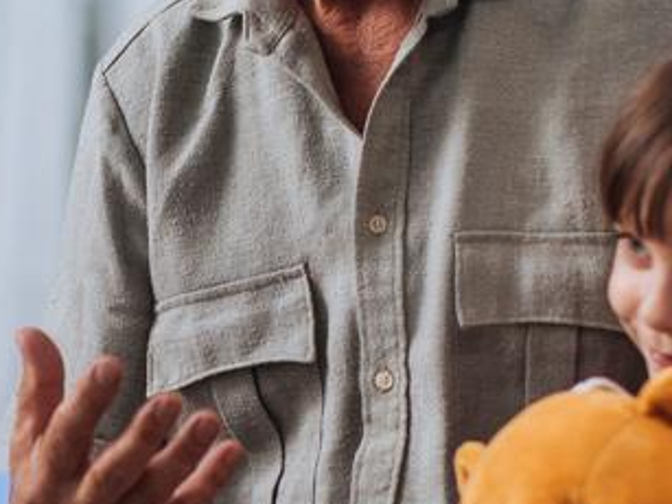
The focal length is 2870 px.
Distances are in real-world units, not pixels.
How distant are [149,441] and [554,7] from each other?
364 mm

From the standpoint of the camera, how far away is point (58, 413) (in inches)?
63.1

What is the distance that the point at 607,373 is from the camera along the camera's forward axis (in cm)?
168

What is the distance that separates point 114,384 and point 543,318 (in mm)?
259

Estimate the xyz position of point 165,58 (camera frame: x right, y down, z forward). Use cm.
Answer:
(-11, -12, 182)

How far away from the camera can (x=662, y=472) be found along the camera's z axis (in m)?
1.30

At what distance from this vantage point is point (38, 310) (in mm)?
3029

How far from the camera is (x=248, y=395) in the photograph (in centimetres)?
180

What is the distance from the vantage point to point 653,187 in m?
1.39

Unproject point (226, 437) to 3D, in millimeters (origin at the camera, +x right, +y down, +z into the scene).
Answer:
(-69, 116, 1801)

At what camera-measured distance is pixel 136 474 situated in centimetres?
160

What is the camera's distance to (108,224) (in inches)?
72.3

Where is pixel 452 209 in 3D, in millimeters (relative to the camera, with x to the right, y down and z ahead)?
(68, -25, 1696)

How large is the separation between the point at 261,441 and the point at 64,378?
19 cm

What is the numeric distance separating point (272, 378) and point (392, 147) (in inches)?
6.8

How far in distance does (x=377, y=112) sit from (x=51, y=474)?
0.97ft

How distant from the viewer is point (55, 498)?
5.37ft

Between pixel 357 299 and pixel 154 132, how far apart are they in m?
0.18
